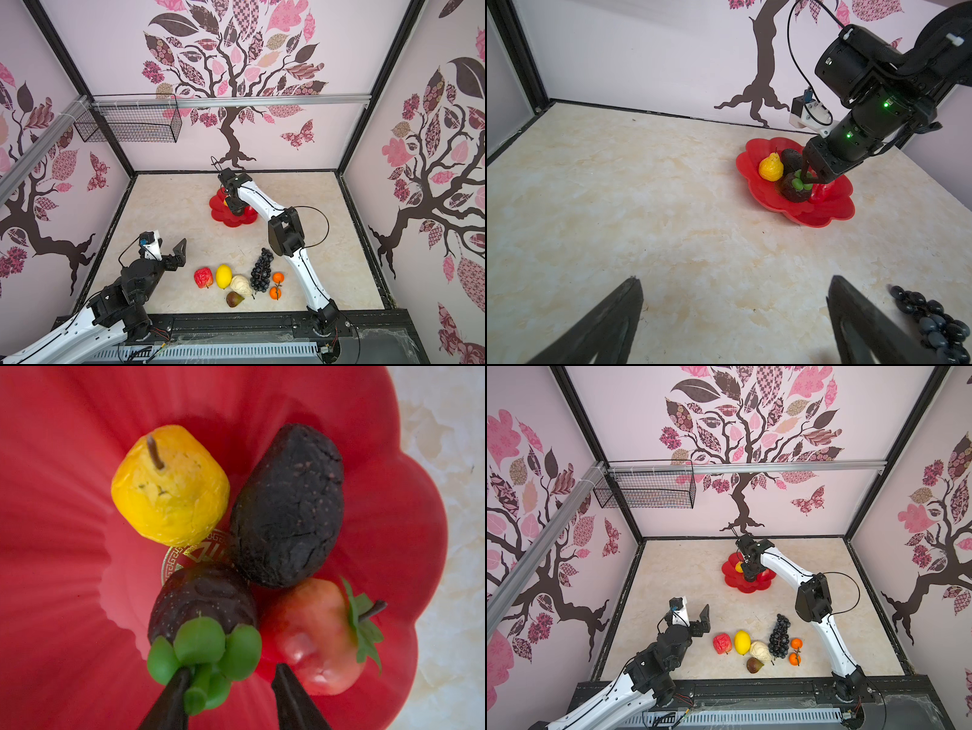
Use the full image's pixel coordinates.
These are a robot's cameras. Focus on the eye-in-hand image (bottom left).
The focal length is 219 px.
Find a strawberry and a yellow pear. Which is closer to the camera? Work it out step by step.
Strawberry: at (310, 637), depth ≈ 11.1 cm
Yellow pear: at (169, 484), depth ≈ 8.3 cm
Comparison: 8.3 < 11.1
Closer to the camera: yellow pear
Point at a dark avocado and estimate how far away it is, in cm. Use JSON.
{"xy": [288, 505], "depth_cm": 9.7}
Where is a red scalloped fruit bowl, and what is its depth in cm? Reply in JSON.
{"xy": [12, 535], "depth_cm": 10.1}
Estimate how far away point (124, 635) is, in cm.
14.2
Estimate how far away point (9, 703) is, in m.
0.102
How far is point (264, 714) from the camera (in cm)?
14.6
